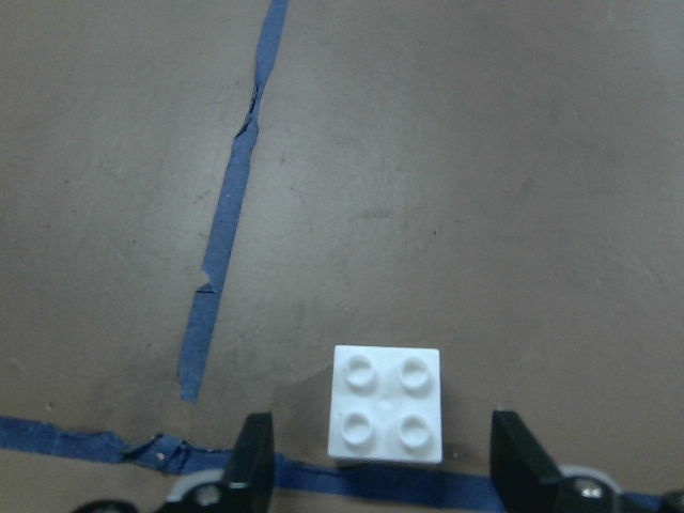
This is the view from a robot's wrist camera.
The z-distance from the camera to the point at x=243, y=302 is 18 cm.
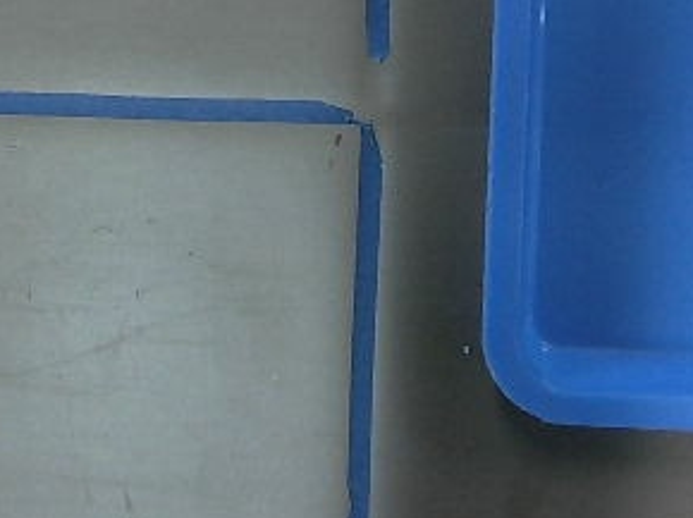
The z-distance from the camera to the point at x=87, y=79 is 48 cm.
